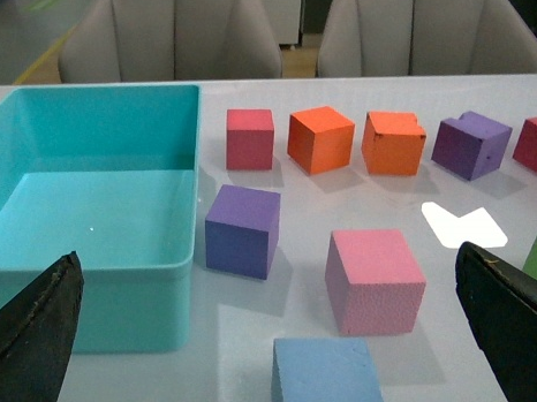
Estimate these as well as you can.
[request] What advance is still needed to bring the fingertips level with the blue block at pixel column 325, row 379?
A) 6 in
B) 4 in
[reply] B
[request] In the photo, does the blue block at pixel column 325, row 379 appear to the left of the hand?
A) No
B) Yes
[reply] A
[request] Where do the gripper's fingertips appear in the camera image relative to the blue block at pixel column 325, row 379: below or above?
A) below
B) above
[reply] B
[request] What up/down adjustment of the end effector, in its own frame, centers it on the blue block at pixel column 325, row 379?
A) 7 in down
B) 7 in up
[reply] A
